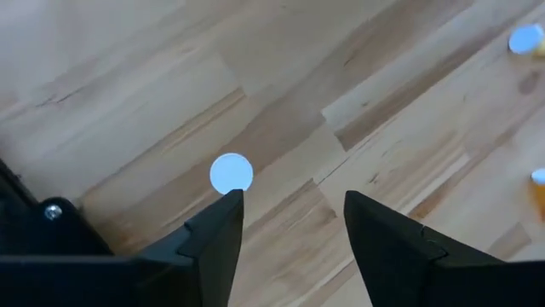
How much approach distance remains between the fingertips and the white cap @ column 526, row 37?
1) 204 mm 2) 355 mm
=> 1
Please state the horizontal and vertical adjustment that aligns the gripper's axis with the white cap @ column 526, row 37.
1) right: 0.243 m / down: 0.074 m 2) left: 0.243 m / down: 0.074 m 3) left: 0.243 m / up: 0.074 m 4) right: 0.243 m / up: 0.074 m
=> 4
